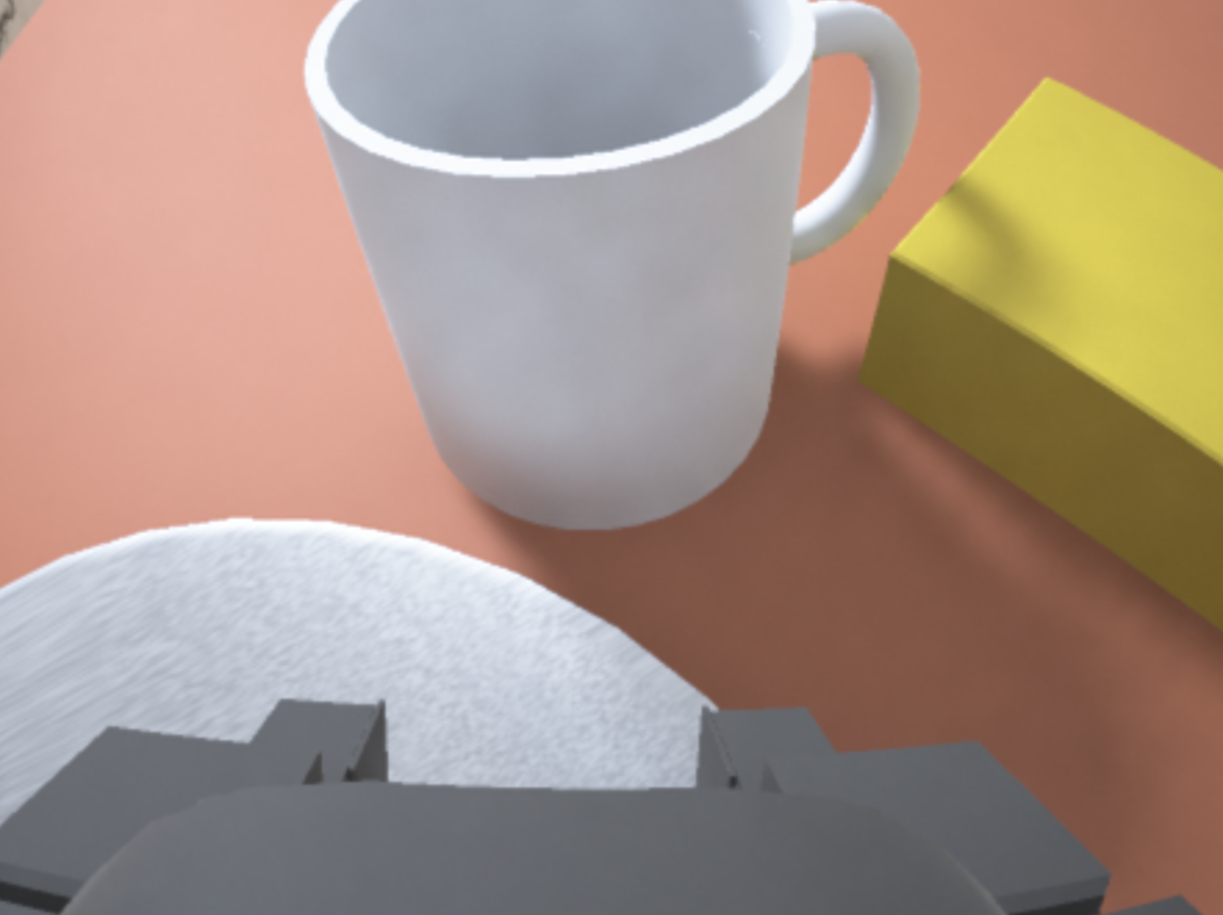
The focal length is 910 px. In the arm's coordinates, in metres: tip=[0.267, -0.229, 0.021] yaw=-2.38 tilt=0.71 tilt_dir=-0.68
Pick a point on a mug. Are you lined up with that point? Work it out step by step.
Mug: pixel (603, 267)
Spot straight below the gripper: (571, 812)
Gap right in the picture ≈ 0.009 m
Gap up in the picture ≈ 0.058 m
Picture right, in the arm's axes = (cos(yaw), sin(yaw)) = (cos(-2.38), sin(-2.38)) = (-0.724, -0.690)
Picture up, in the arm's axes = (-sin(yaw), cos(yaw)) = (0.690, -0.724)
Move = gap right × picture right + gap up × picture up = 0.009 × (-0.724, -0.690) + 0.058 × (0.690, -0.724) = (0.034, -0.048) m
New position = tip + move = (0.267, -0.229) + (0.034, -0.048) = (0.301, -0.277) m
Distance to move = √(0.034² + (-0.048)²) = 0.059 m
Lined up (within 0.02 m)? 0.059 ≥ 0.02, so no
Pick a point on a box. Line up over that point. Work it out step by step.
Box: pixel (1185, 395)
Spot straight below the gripper: (571, 812)
Gap right in the picture ≈ 0.113 m
Gap up in the picture ≈ 0.054 m
Picture right, in the arm's axes = (cos(yaw), sin(yaw)) = (cos(-2.38), sin(-2.38)) = (-0.724, -0.690)
Picture up, in the arm's axes = (-sin(yaw), cos(yaw)) = (0.690, -0.724)
Move = gap right × picture right + gap up × picture up = 0.113 × (-0.724, -0.690) + 0.054 × (0.690, -0.724) = (-0.045, -0.117) m
New position = tip + move = (0.267, -0.229) + (-0.045, -0.117) = (0.222, -0.346) m
Distance to move = √((-0.045)² + (-0.117)²) = 0.125 m
Lined up before the move (within 0.02 m)? 0.125 ≥ 0.02, so no
